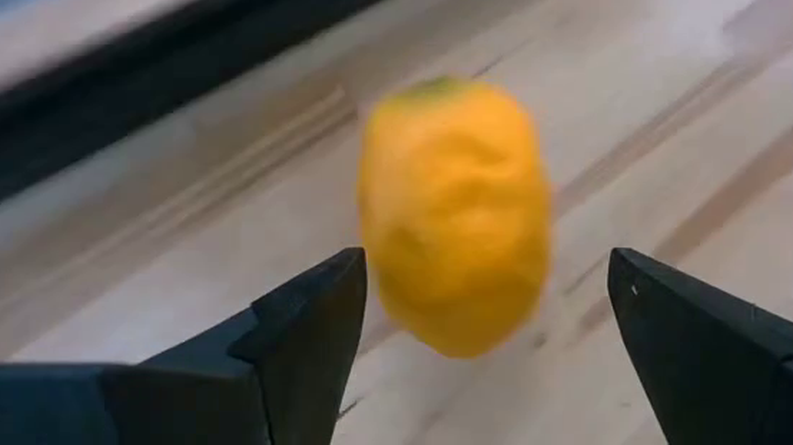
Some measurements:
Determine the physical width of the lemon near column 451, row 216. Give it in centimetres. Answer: 4.9 cm
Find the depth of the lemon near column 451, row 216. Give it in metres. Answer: 0.108 m
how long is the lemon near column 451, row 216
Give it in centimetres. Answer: 7.3 cm
